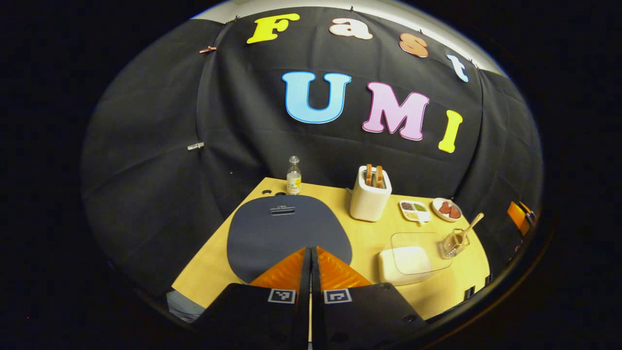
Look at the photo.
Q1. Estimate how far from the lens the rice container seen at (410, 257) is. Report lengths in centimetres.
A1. 35.1 centimeters

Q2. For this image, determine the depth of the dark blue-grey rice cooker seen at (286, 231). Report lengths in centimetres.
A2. 26.0 centimeters

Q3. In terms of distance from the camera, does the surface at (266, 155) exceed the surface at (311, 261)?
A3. Yes

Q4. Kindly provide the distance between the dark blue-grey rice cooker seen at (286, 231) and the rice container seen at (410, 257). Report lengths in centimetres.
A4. 40.6 centimeters

